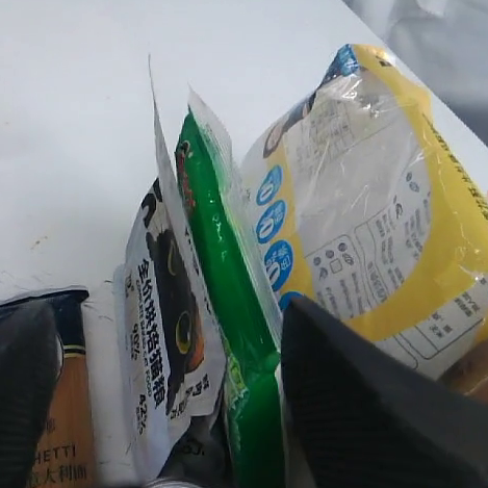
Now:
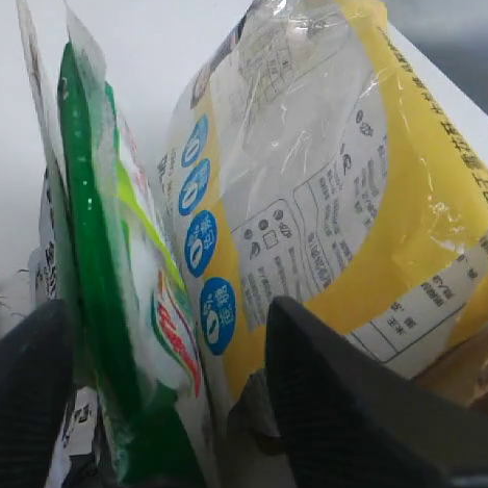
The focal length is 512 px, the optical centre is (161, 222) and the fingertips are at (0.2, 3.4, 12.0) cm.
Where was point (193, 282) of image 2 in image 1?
[273, 294]
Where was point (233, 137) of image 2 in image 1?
[306, 185]
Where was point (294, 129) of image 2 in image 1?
[356, 182]
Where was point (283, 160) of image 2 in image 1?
[347, 205]
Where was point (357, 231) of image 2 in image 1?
[407, 261]
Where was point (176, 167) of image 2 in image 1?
[251, 204]
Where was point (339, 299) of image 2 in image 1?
[392, 309]
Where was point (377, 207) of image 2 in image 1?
[422, 244]
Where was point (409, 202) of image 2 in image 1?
[446, 242]
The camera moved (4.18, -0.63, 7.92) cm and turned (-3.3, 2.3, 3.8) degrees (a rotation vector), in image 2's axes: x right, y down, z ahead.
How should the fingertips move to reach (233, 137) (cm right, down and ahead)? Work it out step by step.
Match in image 1: (306, 185)
Lens distortion: small
Corrected for the turn = (306, 185) rotated by (3.3, -2.3, -3.8) degrees = (281, 147)
Parallax in x = 281 - 233 = 48 px
Pixels from centre = 281 - 161 = 120 px
Depth = (focal length * move right - pixels from centre * move ahead) / parallax = (512 * 4.18 - 120 * 7.92) / 48 = (2140.16 - 950.4) / 48 = 1189.76 / 48 = 24.8 cm
Right of the camera = (x - centre x) * depth / focal length = (233 - 161) * 24.8 / 512 = 3.5 cm
Down from the camera = (y - centre y) * depth / focal length = (137 - 222) * 24.8 / 512 = -4.1 cm
Offset = (right, down, depth) - fingertips = (3.5, -4.1, 24.8) - (0.2, 3.4, 12.0) = (3.3, -7.5, 12.8) cm
Is that point where the fingertips would close? no
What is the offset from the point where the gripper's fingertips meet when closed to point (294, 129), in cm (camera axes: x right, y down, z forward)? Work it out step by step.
Match in image 1: (356, 182)
Lens distortion: small
Corrected for the turn = (356, 182) rotated by (3.3, -2.3, -3.8) degrees = (330, 141)
Parallax in x = 330 - 294 = 36 px
Pixels from centre = 330 - 161 = 169 px
Depth = (focal length * move right - pixels from centre * move ahead) / parallax = (512 * 4.18 - 169 * 7.92) / 36 = (2140.16 - 1338.48) / 36 = 801.68 / 36 = 22.3 cm
Right of the camera = (x - centre x) * depth / focal length = (294 - 161) * 22.3 / 512 = 5.8 cm
Down from the camera = (y - centre y) * depth / focal length = (129 - 222) * 22.3 / 512 = -4.1 cm
Offset = (right, down, depth) - fingertips = (5.8, -4.1, 22.3) - (0.2, 3.4, 12.0) = (5.6, -7.5, 10.3) cm
Is that point where the fingertips would close? no
